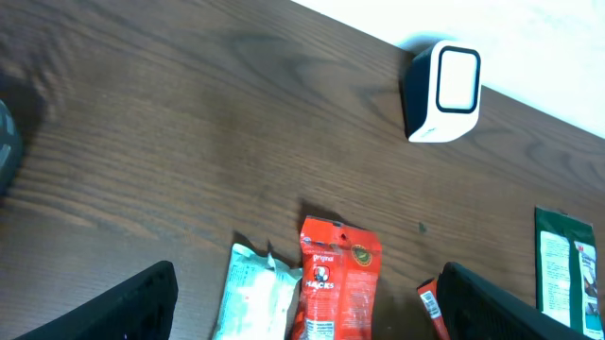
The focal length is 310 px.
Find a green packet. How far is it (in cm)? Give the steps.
Pixel: (261, 278)
Edges: (224, 291), (288, 305)
Span in the image = √((288 − 224)² + (305 − 291)²) = 66 px
Real span ≈ 6.7 cm
Depth = focal length × real span ÷ span in the image = 310 × 6.7 ÷ 66 = 31.5 cm
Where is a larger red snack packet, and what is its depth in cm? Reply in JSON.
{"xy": [341, 246], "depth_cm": 35.4}
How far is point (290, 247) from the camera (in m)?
0.365
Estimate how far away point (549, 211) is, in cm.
52.2
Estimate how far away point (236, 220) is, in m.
0.351
